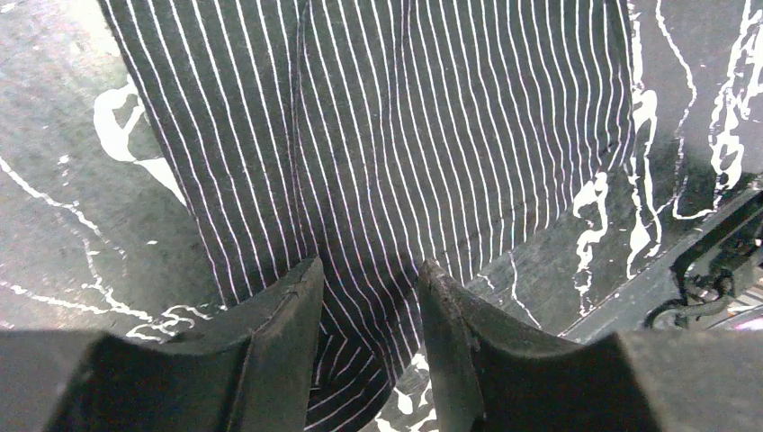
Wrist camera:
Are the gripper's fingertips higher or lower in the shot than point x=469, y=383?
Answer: higher
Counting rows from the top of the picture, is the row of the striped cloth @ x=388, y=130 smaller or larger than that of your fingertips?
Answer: smaller
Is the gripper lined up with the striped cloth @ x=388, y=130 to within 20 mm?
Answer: no
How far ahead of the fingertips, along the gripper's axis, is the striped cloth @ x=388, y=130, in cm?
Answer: roughly 3.7 cm
